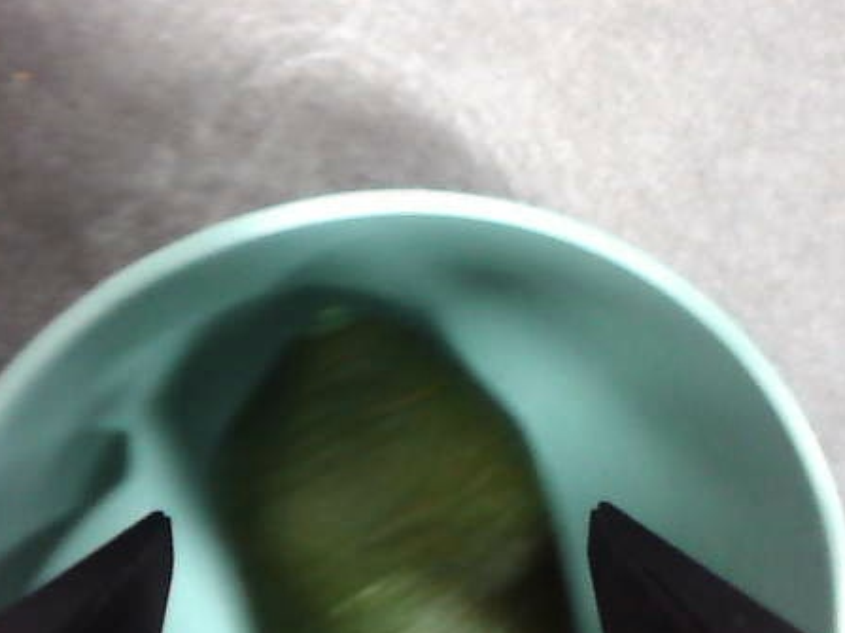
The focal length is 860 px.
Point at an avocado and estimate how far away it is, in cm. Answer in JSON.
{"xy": [401, 560], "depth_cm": 11.0}
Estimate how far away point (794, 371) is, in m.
0.17
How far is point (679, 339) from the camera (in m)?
0.12
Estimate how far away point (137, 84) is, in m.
0.15
